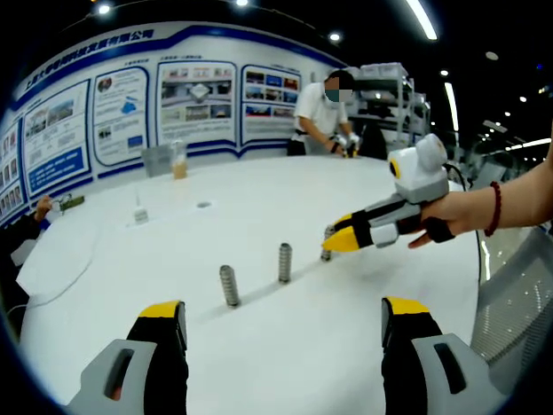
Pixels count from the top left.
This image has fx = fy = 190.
the pins at column 285, row 262 / point column 345, row 164 distance (centimeters): 104.1
point column 209, row 80 rearward offset from point column 345, row 164 (centimeters): 59.3
the pins at column 285, row 262 distance from lens (centimeters): 21.9
range to point column 197, row 293 (centimeters): 21.0
depth excess of point column 215, row 70 over point column 201, row 332 (centimeters): 152.8
point column 154, row 275 depth value (centimeters): 22.7
camera depth of point column 128, row 238 (centimeters): 31.2
